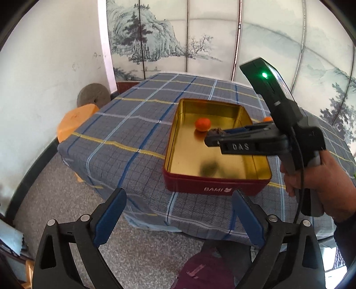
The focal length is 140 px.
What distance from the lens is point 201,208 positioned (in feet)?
0.665

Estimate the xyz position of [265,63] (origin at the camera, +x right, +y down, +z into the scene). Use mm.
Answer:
(87, -88, 96)

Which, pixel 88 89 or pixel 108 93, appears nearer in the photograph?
pixel 88 89

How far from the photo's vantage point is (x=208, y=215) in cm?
19.4

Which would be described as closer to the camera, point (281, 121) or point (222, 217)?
point (281, 121)

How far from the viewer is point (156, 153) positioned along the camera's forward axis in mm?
280

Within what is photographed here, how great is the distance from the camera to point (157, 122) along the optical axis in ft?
1.165

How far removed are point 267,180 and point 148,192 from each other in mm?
197

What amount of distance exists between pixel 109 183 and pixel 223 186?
20.8cm

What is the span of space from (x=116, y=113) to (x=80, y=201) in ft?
2.777

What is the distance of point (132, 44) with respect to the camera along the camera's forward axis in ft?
3.627

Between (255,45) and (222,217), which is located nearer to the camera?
(222,217)

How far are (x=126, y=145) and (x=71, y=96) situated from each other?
58.12 inches

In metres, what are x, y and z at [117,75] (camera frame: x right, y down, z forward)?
(-0.794, -0.989, 1.468)

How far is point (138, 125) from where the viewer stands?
0.347 meters

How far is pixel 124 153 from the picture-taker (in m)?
0.281

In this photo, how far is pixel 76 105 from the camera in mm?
1210
